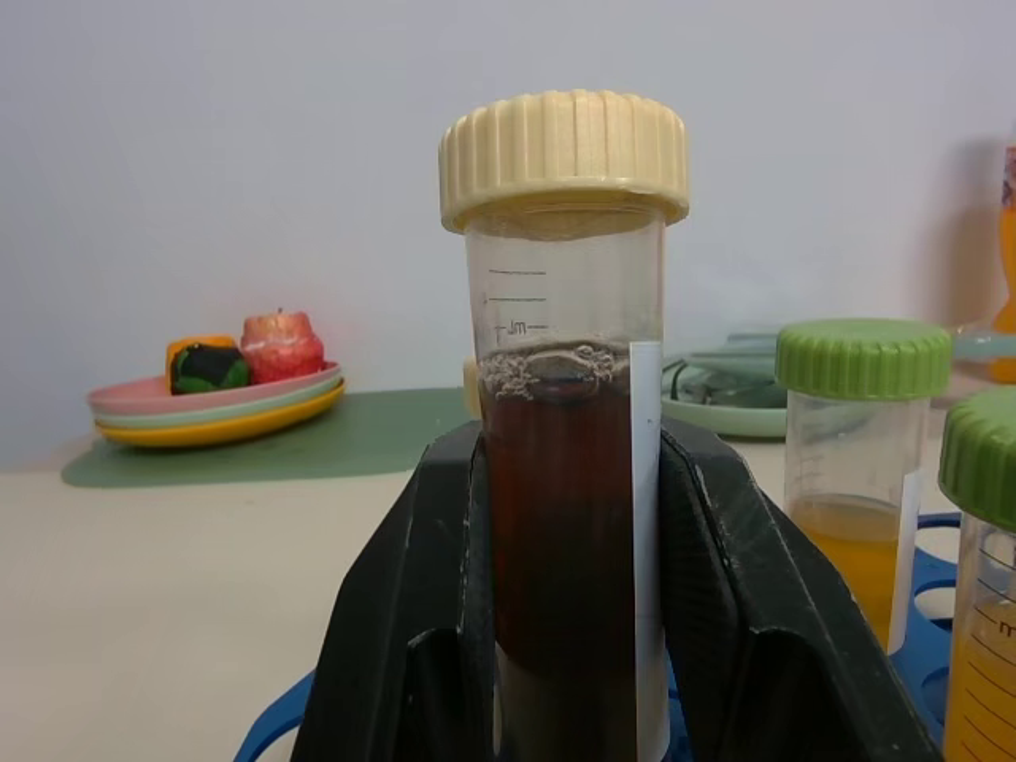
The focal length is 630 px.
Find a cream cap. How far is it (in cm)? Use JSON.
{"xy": [551, 142], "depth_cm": 6.9}
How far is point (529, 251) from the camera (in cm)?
7.6
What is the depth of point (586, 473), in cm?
7.6
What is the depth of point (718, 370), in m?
0.455
